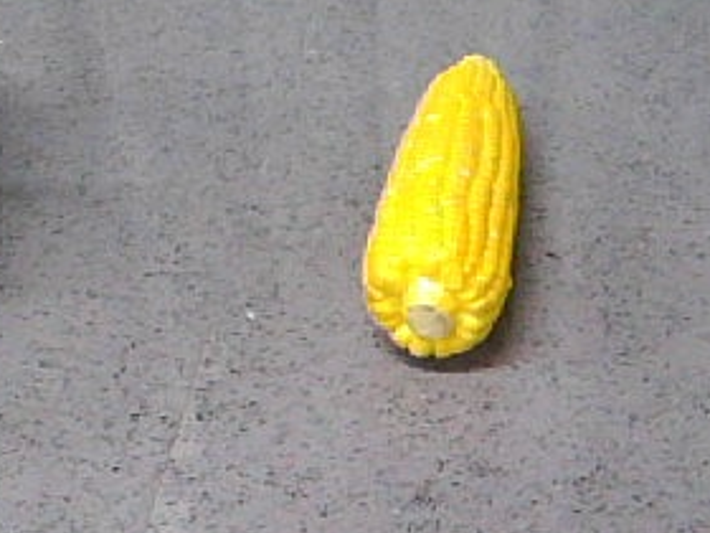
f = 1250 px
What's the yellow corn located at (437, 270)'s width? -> 4.8cm wide.
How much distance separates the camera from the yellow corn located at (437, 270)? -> Roughly 40.8cm from the viewpoint.
